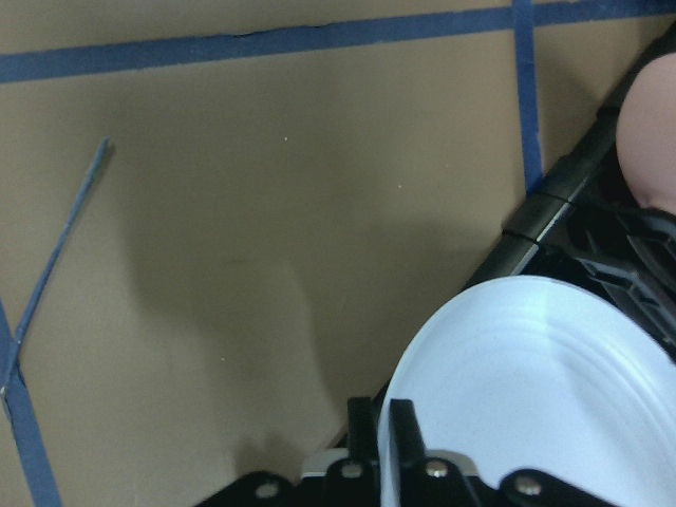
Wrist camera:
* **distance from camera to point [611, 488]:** 22.6 centimetres
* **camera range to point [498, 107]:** 22.5 centimetres
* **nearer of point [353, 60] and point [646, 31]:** Point [353, 60]
